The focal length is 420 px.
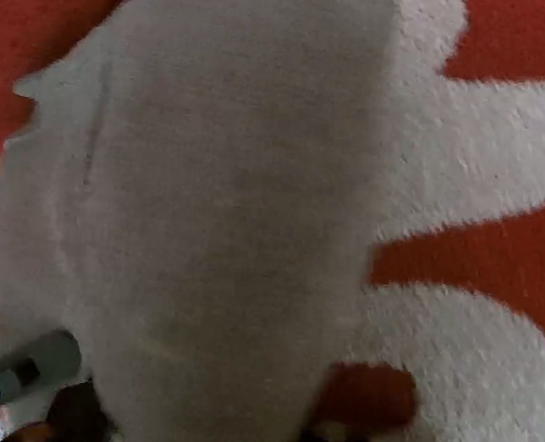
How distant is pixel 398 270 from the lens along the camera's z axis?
88 millimetres

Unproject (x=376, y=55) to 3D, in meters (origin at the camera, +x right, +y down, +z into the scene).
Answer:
(0.024, -0.036, 0.086)

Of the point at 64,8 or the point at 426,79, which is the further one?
the point at 64,8

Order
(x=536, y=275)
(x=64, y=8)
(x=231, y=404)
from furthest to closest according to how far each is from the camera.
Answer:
(x=64, y=8) > (x=231, y=404) > (x=536, y=275)

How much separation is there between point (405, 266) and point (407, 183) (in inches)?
0.67

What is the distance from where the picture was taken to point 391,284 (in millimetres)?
89

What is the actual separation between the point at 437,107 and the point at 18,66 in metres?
0.194

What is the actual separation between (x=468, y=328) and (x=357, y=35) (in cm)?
6.5

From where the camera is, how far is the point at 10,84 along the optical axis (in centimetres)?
18.7

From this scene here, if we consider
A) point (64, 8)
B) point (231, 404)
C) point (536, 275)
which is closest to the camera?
point (536, 275)

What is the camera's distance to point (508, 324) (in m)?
0.070

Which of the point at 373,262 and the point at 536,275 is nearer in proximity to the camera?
the point at 536,275

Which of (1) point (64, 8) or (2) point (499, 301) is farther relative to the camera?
(1) point (64, 8)

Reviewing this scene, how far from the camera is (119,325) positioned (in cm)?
10.4

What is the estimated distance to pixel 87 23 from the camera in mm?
175

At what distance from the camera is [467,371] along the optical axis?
0.075 metres

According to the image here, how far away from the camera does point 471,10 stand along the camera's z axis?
7.1 centimetres

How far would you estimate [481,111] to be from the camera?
7.3 centimetres

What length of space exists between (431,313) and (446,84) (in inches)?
1.78

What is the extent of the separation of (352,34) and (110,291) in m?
0.089

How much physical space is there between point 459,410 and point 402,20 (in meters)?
0.081

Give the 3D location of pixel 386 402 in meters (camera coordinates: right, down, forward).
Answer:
(0.028, 0.040, 0.089)

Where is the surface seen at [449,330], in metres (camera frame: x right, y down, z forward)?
(0.037, 0.021, 0.079)
